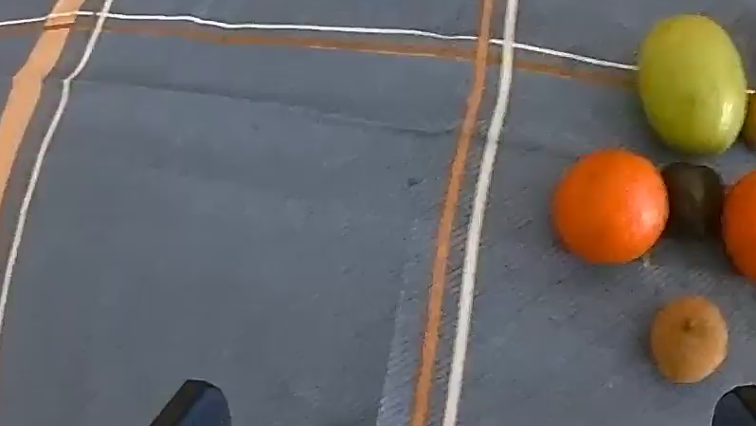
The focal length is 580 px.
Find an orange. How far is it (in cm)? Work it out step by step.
Pixel: (610, 194)
Opposite edges: (551, 207), (667, 207)
Apparent size = 667 - 551 = 116 px
True size: about 3.6 cm
Depth = focal length * true size / apparent size = 580 * 3.6 / 116 = 18.0 cm
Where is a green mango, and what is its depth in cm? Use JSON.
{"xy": [690, 62], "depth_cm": 18.0}
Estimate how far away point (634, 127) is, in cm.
20.7
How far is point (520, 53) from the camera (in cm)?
21.9
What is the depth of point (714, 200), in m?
0.180
